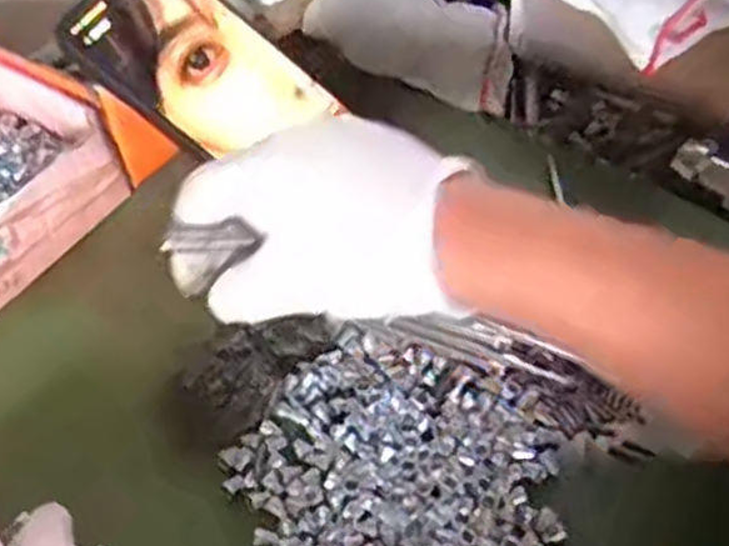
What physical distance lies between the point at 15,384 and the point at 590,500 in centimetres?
25.6

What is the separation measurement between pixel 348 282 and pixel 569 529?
12.9 centimetres

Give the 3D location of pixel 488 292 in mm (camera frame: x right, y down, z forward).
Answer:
(41, 7, 326)

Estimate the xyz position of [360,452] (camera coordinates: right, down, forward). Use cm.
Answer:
(-0.2, 7.4, 39.0)

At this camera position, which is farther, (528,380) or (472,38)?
(472,38)

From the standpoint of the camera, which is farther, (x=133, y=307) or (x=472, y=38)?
(x=472, y=38)

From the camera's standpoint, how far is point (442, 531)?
0.36 m

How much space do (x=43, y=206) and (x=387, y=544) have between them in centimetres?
22.1

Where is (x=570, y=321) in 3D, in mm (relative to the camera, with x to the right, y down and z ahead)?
(69, 17, 323)

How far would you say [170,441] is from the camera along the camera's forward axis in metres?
0.40

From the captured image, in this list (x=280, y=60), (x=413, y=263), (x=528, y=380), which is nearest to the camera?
(x=413, y=263)

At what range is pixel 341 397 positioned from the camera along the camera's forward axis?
40.8cm

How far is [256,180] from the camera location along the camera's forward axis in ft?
1.17

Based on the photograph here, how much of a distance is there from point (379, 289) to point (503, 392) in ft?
0.33

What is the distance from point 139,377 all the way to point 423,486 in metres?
0.14

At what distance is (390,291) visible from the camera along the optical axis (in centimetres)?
33.0

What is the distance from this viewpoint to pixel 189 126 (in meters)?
0.45

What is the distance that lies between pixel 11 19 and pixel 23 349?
0.18 m

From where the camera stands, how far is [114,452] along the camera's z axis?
0.41m

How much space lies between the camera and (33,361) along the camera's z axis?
0.44m

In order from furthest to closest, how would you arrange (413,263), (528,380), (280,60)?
(280,60) → (528,380) → (413,263)

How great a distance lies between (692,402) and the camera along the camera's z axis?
316 mm
